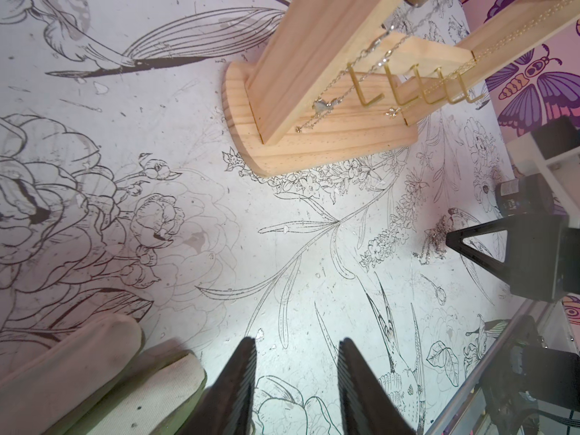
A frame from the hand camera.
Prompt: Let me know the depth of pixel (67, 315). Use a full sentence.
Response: The depth of pixel (67, 315) is 5.1 inches.

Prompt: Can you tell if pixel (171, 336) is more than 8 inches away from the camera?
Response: no

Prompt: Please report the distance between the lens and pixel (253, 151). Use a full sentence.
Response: Pixel (253, 151) has a depth from the camera of 7.3 inches.

